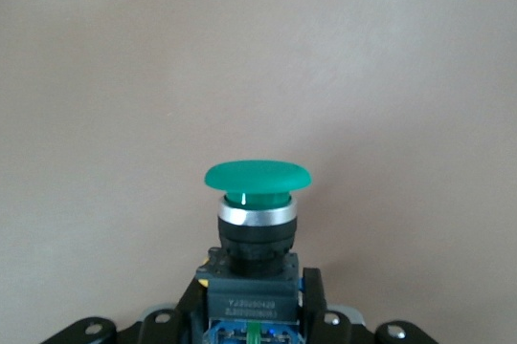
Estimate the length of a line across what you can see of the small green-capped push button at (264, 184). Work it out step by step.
Actual size ≈ 3.7 cm
Endpoints: (207, 184), (308, 184)
Apparent size = 308 - 207 = 101 px
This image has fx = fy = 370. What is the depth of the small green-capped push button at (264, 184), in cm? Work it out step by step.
Distance = focal length · actual size / apparent size = 370 · 3.7 / 101 = 13.6 cm
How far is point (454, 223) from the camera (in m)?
0.394
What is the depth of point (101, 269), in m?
0.448
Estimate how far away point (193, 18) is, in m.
0.395
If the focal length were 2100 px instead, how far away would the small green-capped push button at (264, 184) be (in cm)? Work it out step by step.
Distance = focal length · actual size / apparent size = 2100 · 3.7 / 101 = 76.9 cm
